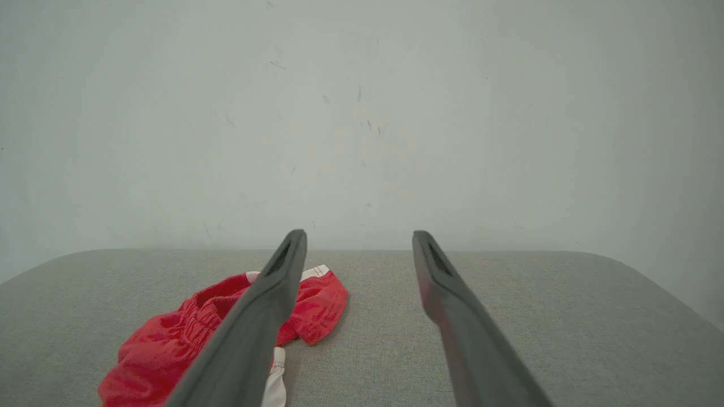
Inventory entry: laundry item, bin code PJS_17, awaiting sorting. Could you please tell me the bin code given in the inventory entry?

PJS_17

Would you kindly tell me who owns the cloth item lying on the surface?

I'm sorry, but the photo can't show who owns it.

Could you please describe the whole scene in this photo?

A crumpled red and white piece of fabric, which looks like a garment, lies on the left side of a grey surface. Two dark gripper fingers reach in from the bottom of the view, and a pale wall with a few scuff marks stands behind.

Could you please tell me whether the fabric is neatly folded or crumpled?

The fabric is crumpled.

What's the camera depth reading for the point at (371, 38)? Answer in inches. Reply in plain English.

Along the camera's viewing axis, the point at (371, 38) is 18.4 inches out.

